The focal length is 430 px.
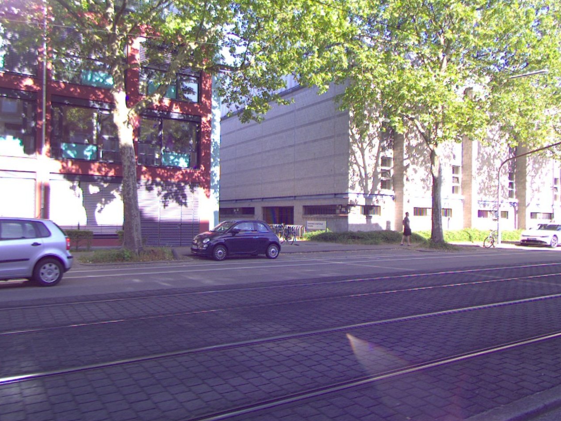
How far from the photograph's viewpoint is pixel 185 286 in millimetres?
8335

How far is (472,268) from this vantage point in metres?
12.2

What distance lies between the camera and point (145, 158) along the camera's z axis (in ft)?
71.5

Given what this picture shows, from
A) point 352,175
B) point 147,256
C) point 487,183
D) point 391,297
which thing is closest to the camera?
point 391,297

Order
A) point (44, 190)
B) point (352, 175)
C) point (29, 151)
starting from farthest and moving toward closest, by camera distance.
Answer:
point (352, 175) > point (29, 151) > point (44, 190)

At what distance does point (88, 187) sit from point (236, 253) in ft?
23.7

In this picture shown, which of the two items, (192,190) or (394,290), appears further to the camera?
(192,190)

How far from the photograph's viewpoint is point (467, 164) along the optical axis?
33.8m

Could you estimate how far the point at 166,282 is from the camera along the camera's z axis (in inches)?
367

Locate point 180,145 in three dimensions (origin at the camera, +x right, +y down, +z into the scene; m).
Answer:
(-6.20, -3.83, 26.32)

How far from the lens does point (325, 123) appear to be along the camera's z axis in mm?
28980

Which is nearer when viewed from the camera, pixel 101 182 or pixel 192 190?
pixel 101 182

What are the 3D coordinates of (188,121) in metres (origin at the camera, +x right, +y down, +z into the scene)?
(-4.64, -4.30, 21.47)

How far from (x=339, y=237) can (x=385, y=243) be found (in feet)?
10.9

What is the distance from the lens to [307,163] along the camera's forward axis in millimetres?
30375

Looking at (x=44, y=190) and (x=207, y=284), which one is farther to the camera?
(x=44, y=190)

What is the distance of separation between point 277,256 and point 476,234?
20950mm

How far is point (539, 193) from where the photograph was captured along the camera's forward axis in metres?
41.2

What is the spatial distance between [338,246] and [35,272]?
15014mm

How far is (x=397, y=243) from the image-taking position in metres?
24.5

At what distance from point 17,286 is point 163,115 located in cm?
1359

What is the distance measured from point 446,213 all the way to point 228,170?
18384 mm

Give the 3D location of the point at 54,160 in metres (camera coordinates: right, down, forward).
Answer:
(-9.52, -2.03, 17.56)
